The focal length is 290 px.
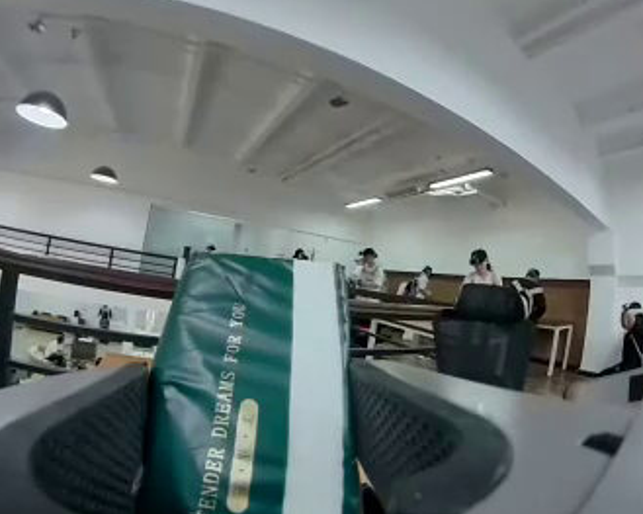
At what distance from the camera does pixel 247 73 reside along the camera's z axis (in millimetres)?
3467

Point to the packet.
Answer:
(255, 477)

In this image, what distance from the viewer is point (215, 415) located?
0.081 meters

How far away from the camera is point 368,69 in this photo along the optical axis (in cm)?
136.1

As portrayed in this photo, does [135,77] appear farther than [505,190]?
No

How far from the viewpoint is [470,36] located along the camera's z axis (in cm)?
198.0

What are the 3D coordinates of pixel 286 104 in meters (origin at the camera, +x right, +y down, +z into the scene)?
(-0.450, -2.269, 4.038)

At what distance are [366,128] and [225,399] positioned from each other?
4.905 metres

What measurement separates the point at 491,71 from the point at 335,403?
2.862m

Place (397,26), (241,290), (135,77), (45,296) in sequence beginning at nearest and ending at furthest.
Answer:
(241,290), (397,26), (135,77), (45,296)

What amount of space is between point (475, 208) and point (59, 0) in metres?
6.221

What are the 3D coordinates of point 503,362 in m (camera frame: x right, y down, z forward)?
(0.848, 0.488, 1.308)

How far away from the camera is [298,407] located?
8.6cm

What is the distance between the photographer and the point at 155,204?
5379mm

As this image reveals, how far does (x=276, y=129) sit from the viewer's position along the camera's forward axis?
4.820 metres

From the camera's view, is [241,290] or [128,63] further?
[128,63]

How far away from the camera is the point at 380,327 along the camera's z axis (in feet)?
11.076

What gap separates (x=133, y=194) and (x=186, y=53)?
336.6 centimetres
